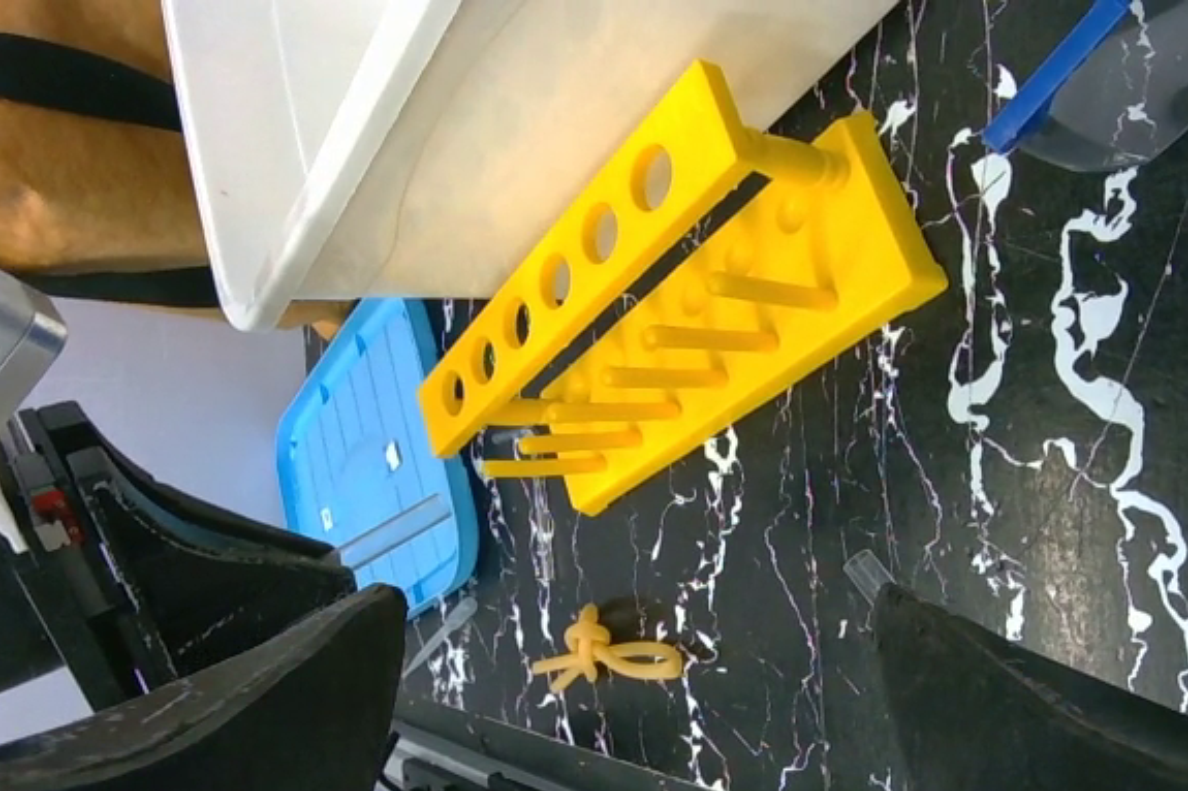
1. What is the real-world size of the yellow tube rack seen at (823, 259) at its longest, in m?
Approximately 0.243 meters.
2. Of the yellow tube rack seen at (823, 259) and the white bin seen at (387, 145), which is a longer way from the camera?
It would be the yellow tube rack.
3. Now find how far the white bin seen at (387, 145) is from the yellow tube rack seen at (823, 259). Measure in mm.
About 163 millimeters, straight-line.
